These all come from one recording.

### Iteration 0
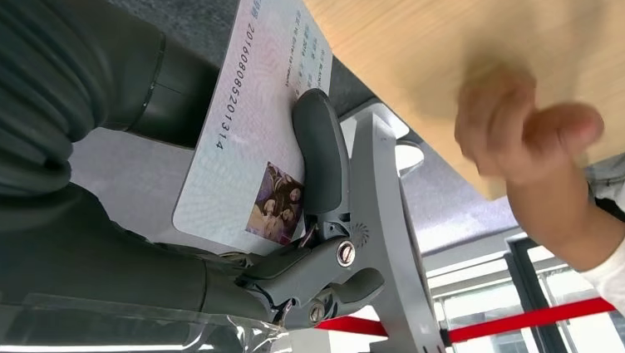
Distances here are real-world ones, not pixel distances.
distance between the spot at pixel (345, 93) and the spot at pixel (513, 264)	2.82 m

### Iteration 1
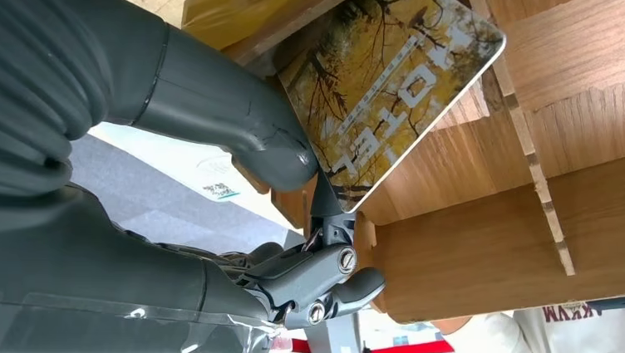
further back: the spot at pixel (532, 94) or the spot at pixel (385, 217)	The spot at pixel (385, 217)
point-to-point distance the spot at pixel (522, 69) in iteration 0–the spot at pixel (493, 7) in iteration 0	0.08 m
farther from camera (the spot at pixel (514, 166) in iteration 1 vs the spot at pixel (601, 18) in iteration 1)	The spot at pixel (514, 166) in iteration 1
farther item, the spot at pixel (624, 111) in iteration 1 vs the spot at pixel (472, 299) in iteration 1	The spot at pixel (472, 299) in iteration 1
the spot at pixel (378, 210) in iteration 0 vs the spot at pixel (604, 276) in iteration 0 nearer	The spot at pixel (604, 276) in iteration 0
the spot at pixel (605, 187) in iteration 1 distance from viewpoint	0.17 m
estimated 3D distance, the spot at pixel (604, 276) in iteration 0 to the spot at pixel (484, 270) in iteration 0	3.25 m
